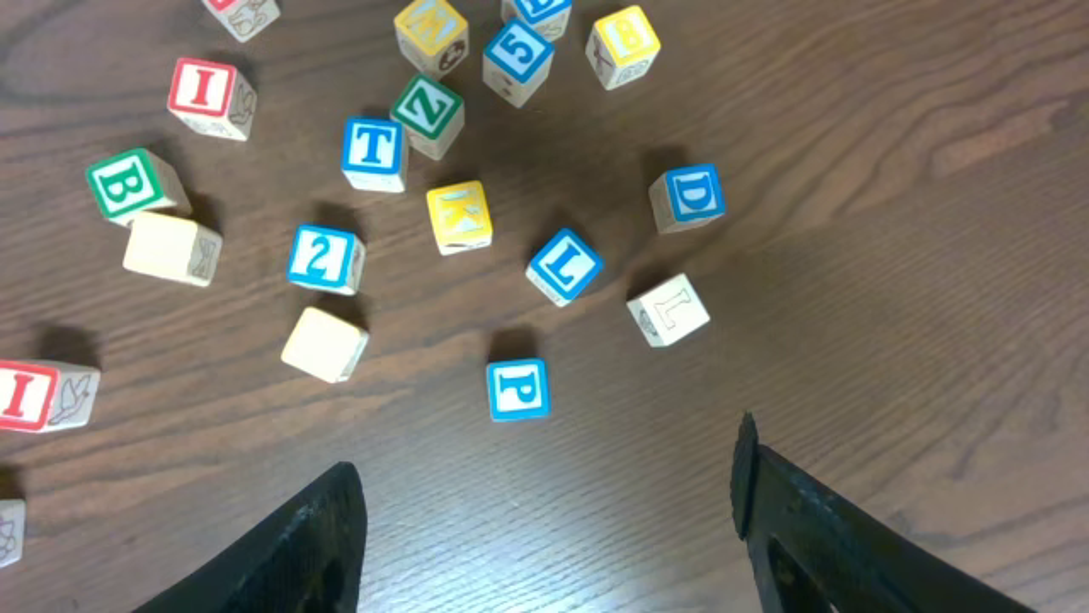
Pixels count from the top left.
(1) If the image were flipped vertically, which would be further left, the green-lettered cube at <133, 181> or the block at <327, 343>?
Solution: The green-lettered cube.
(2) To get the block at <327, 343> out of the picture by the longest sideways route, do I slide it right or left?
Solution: Right.
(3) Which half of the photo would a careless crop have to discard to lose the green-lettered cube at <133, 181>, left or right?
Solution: Left.
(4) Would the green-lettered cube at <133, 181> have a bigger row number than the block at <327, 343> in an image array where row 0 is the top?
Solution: No.
